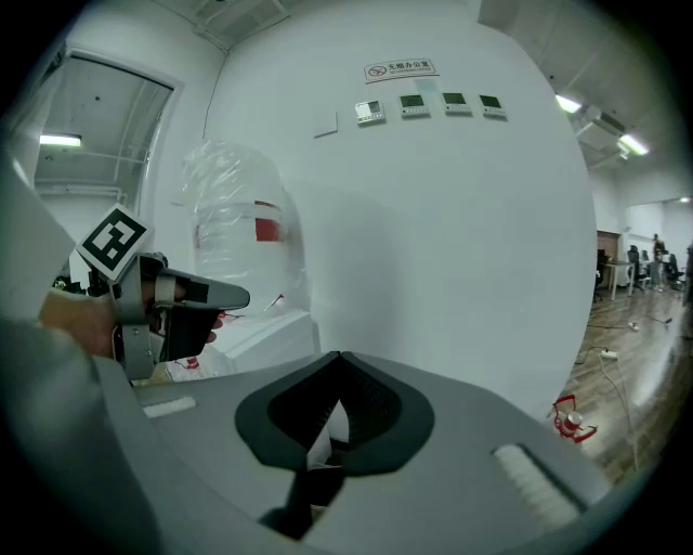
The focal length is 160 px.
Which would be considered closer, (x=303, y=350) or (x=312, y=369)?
(x=312, y=369)

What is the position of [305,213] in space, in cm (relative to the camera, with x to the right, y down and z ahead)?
(-12.4, -19.0, 47.0)

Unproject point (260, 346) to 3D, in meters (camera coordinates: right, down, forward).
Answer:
(-0.181, 0.149, 0.304)

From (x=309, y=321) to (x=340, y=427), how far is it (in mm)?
532

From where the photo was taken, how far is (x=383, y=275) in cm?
42.1

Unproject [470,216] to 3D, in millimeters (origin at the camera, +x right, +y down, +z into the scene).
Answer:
(297, -142, 325)

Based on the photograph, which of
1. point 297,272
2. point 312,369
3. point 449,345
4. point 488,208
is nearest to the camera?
point 312,369

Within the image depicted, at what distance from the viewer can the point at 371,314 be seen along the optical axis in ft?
1.469

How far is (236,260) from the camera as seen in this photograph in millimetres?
323

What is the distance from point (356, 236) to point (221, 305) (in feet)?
1.163

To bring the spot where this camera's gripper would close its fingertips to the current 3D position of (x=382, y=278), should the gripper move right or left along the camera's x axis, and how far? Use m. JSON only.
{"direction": "right", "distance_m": 0.102}

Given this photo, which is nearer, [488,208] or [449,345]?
[488,208]

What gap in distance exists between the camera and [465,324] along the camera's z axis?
0.363 metres

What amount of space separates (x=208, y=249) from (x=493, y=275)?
67.7cm

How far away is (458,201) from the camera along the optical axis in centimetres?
32.9

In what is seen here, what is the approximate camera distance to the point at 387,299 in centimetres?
42.7

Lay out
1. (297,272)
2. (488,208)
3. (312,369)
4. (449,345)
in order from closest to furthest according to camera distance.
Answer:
(312,369)
(488,208)
(449,345)
(297,272)

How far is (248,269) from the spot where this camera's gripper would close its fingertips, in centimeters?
32.5

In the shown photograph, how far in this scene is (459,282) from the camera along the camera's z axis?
35.7cm

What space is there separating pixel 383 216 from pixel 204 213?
431 mm

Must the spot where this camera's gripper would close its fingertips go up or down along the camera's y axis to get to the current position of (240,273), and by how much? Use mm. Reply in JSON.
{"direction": "up", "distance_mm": 57}

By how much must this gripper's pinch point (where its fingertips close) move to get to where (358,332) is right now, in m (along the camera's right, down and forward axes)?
(0.043, 0.116, 0.362)

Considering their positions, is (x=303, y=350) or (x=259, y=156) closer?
(x=259, y=156)

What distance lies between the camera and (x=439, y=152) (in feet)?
1.056

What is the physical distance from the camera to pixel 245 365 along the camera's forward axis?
26.7cm

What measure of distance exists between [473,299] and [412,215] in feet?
0.867

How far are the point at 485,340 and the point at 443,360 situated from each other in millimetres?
129
